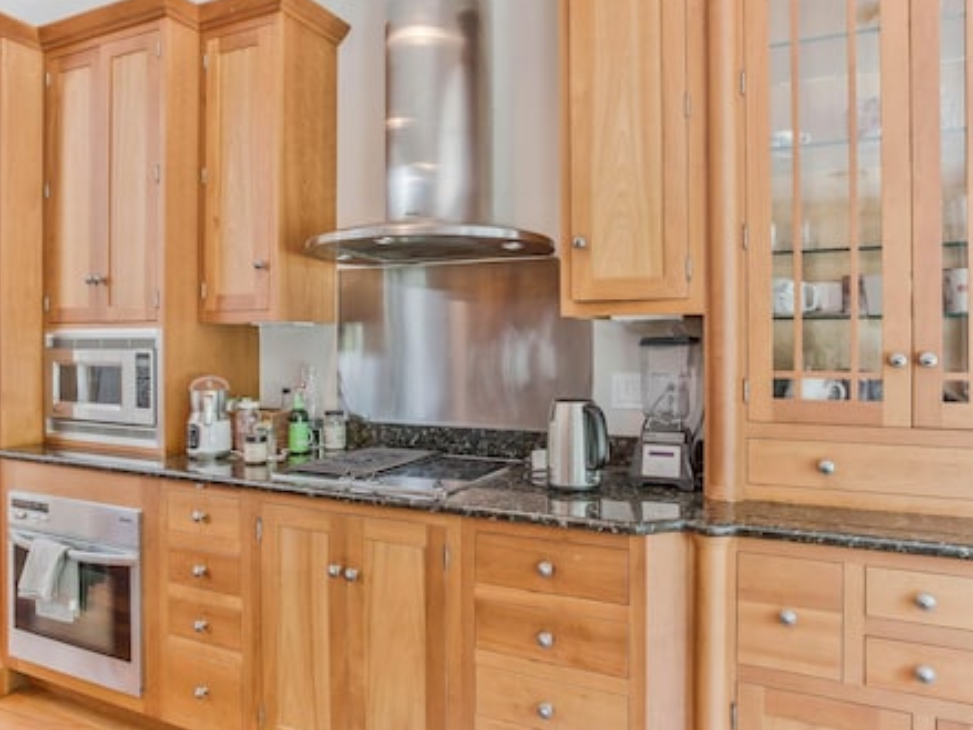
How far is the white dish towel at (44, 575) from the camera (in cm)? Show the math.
Endpoints: (48, 538), (48, 619)
True size ~ 27.8 cm
Size in pixels = 619 - 538 = 81 px
Focal length ~ 690 px
Distance = focal length * true size / size in pixels = 690 * 27.8 / 81 = 236.8 cm
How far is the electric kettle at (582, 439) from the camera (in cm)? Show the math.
Endpoints: (578, 398), (578, 491)
True size ~ 25.3 cm
Size in pixels = 491 - 398 = 93 px
Distance = focal length * true size / size in pixels = 690 * 25.3 / 93 = 187.7 cm
